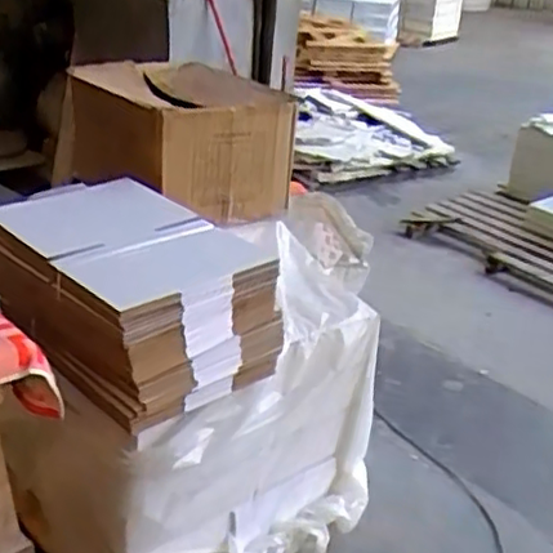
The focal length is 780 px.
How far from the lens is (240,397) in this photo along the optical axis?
1.32 meters

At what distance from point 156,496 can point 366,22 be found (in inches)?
79.33

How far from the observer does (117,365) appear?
3.636 ft

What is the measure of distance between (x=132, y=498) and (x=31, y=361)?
408 mm

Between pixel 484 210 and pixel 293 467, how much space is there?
1.39 metres

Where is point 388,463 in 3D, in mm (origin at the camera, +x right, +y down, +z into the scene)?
(277, 463, 1933)

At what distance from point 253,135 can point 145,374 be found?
0.52 meters

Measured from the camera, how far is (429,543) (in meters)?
1.73

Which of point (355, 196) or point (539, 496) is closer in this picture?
point (539, 496)

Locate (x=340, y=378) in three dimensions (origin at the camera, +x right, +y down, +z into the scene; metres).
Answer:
(0.129, 0.204, 1.564)

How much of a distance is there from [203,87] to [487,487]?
3.942 feet

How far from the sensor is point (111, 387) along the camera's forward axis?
3.792ft

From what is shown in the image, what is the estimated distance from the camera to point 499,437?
6.888 ft

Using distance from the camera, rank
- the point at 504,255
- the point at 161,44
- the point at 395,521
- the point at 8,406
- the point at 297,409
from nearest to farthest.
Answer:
1. the point at 8,406
2. the point at 297,409
3. the point at 395,521
4. the point at 161,44
5. the point at 504,255

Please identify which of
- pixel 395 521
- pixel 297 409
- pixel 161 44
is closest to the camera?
pixel 297 409

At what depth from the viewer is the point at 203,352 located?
1.17m

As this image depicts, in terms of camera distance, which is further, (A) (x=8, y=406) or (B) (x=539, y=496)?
(B) (x=539, y=496)

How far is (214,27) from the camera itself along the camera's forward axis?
2.13 m

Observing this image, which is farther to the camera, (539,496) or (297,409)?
(539,496)

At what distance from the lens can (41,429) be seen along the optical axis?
1326 millimetres

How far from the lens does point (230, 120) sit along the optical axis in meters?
1.40

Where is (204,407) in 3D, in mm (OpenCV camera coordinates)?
(-117, 214, 1257)

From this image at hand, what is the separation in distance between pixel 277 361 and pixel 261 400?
0.282 feet
